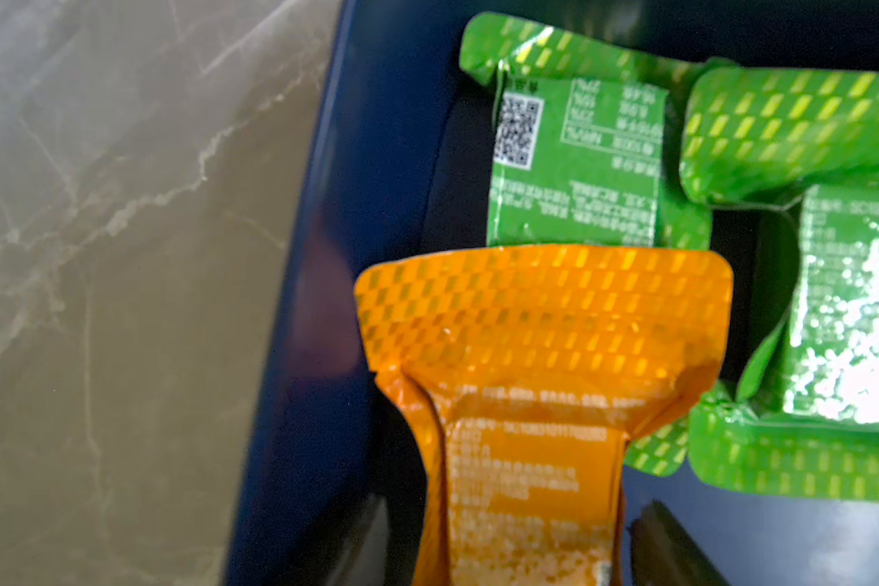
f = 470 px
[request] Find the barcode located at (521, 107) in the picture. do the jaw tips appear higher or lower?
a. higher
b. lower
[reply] b
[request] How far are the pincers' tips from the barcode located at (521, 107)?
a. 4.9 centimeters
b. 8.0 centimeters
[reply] b
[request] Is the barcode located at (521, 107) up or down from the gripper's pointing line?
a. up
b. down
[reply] a
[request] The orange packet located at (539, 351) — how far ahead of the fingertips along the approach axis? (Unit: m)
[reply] 0.007 meters
